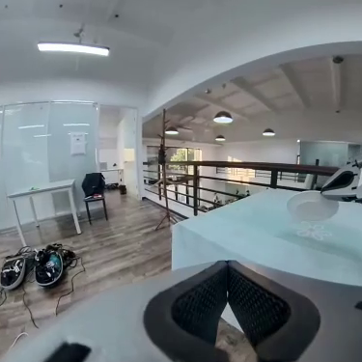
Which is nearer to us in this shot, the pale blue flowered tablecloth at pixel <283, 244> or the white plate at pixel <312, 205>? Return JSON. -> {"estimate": "white plate"}
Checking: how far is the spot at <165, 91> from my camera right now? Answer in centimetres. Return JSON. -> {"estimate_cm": 278.3}
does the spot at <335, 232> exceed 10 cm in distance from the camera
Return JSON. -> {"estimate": true}
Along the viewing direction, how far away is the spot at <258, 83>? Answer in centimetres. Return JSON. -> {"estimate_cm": 387.7}
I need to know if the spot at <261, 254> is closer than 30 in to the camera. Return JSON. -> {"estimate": true}
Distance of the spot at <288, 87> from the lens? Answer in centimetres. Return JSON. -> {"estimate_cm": 353.1}
